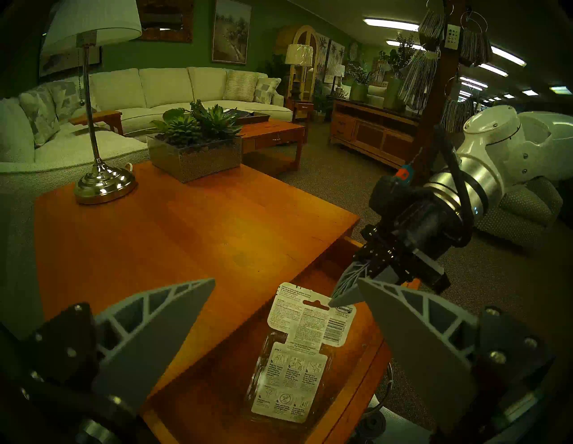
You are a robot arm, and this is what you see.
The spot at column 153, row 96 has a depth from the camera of 2286 mm.
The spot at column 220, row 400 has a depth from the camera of 258 mm.
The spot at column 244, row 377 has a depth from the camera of 289 mm.
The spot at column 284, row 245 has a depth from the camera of 383 mm.
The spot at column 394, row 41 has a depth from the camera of 4411 mm.
